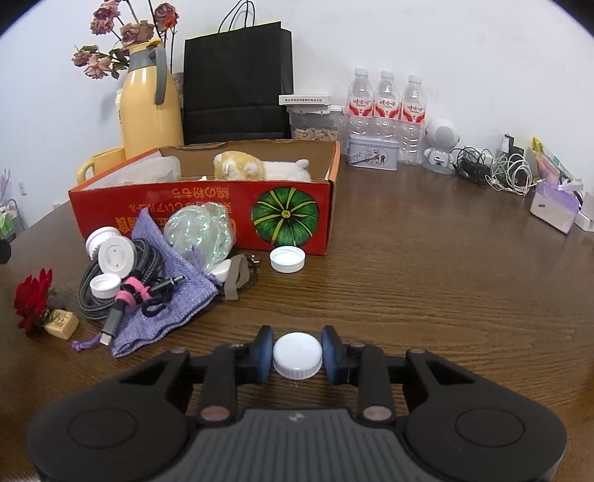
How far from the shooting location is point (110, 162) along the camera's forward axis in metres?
0.48

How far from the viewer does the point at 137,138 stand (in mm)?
457

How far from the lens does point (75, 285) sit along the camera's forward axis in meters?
0.21

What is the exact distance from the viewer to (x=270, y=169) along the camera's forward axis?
1.121ft

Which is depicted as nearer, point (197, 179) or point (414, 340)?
point (414, 340)

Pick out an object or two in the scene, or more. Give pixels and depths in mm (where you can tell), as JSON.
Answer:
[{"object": "purple knitted pouch", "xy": [163, 308], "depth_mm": 172}, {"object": "brown wood-grain table", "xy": [427, 267], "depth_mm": 243}, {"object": "small round white plastic cap", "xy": [297, 355], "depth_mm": 121}, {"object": "red cardboard box", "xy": [241, 201], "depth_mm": 231}, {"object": "fuzzy yellow plush toy", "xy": [241, 167], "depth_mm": 283}, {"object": "braided grey cable", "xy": [93, 300]}]

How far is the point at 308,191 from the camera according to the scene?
0.712ft

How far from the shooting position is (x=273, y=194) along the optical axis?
0.22m

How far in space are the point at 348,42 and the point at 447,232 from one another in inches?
20.86

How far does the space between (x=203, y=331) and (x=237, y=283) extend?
4.8cm

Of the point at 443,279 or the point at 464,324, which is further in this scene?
the point at 443,279

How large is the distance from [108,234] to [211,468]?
0.25 metres

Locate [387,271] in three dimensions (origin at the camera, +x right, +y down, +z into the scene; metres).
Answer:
(0.080, 0.004, 0.236)

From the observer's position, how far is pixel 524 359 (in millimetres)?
145

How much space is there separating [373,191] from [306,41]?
44.8 cm

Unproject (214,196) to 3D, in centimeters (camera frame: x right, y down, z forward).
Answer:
(-7.3, -6.2, 23.1)

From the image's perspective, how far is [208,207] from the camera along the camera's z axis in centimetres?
22.4

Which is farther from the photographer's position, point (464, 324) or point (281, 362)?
point (464, 324)
